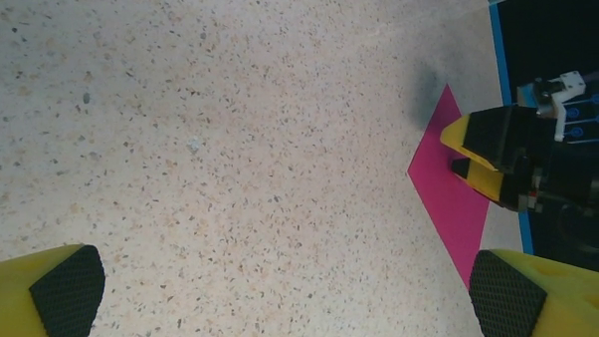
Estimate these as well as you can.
remaining fingertip advance to the pink sheet at <456, 207>?
A) 31 cm
B) 22 cm
=> A
The pink sheet at <456, 207> sits on which side of the fingers, left or right?
A) left
B) right
=> B
